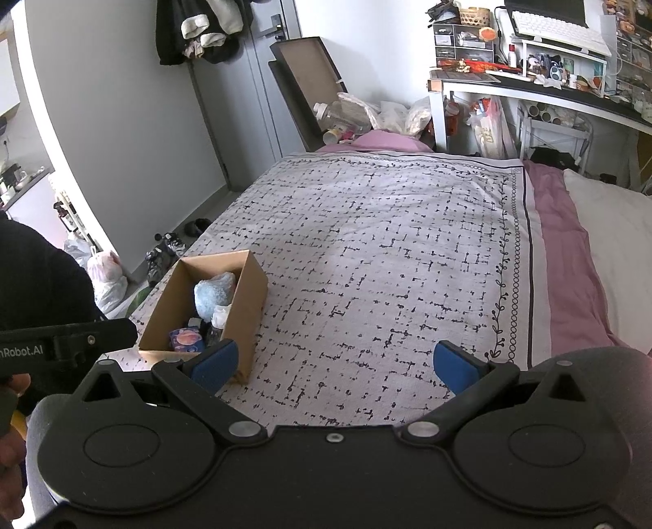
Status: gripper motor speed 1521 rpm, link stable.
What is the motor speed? 1521 rpm
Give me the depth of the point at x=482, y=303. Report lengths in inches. 16.4in
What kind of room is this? A bedroom or small studio
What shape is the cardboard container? It is rectangular with an open top.
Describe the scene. A bed with a white and black patterned cover fills the middle of a small room, with an open cardboard box holding a few items on its near left side. Behind it are a grey door with clothing hanging on it, a chair holding plastic bags, and a cluttered desk with a white keyboard. Black gripper jaws with blue pads are in the foreground.
